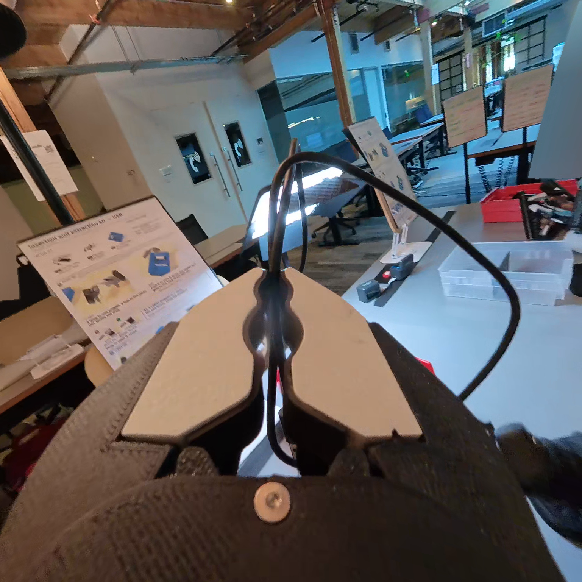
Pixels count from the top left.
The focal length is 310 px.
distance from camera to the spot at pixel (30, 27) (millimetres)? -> The camera is 3565 mm from the spot at pixel (30, 27).
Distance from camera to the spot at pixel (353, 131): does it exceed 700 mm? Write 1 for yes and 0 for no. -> 1
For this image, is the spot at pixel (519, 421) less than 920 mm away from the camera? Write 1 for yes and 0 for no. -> 1
